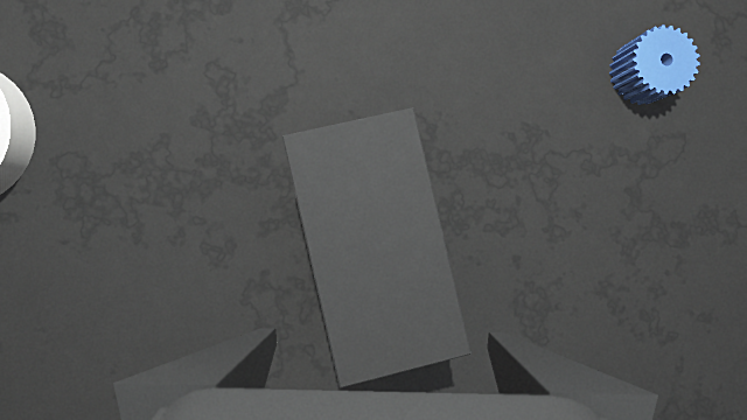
The TCP must translate sideways to align with the surface at (311, 216), by 3 cm left.
The gear seen at (655, 65) lies ahead of the gripper tips, along the gripper axis, by 15 cm.
The fingertips would draw level with the box seen at (376, 246) after a forward move of 6 cm.
The forward offset of the surface at (393, 58) from the gripper's fingertips along the approach axis is 16 cm.
The approach depth from the fingertips to the surface at (301, 90) is about 14 cm.
For alignment with the surface at (301, 90), the direction of travel is left.
For the fingers to line up with the gear seen at (655, 65), the hand should shift 17 cm right.
